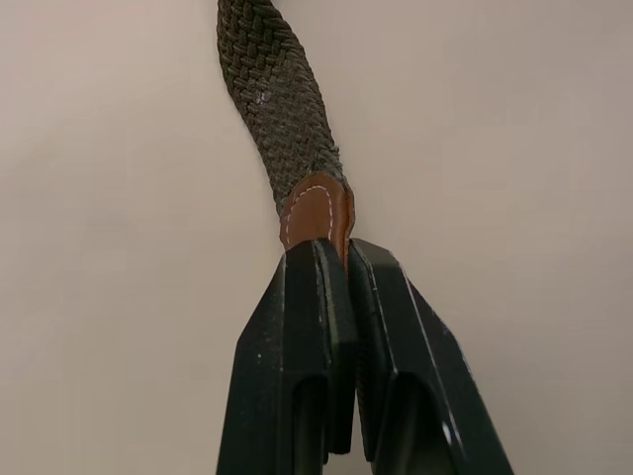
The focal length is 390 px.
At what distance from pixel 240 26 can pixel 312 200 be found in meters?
0.077

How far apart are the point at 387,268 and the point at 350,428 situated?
0.029 m

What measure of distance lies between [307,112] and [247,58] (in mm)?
33

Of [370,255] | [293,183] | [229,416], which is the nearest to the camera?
[229,416]

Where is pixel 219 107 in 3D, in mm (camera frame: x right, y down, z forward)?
(-37, -49, 147)

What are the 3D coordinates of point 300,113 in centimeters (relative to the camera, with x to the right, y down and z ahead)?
(-0.5, -4.1, 12.9)

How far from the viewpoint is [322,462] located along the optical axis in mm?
64

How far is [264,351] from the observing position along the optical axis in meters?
0.062

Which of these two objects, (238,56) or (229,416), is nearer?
(229,416)

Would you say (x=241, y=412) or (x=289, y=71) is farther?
(x=289, y=71)

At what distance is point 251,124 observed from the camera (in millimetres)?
138

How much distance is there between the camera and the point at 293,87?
13.2 cm

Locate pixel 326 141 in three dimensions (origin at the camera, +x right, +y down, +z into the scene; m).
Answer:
(0.003, -0.030, 0.123)

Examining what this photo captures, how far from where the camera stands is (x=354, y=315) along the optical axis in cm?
7.1

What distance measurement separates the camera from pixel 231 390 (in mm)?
58

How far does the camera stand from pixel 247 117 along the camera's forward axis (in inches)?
5.48

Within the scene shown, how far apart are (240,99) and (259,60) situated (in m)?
0.015

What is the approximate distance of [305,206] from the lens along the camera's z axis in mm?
107

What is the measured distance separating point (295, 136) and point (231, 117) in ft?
0.109

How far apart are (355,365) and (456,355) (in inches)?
0.63

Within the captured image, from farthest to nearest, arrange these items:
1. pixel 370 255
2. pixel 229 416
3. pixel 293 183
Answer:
1. pixel 293 183
2. pixel 370 255
3. pixel 229 416

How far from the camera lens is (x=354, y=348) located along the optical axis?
0.202ft

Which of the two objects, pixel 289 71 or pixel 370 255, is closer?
pixel 370 255
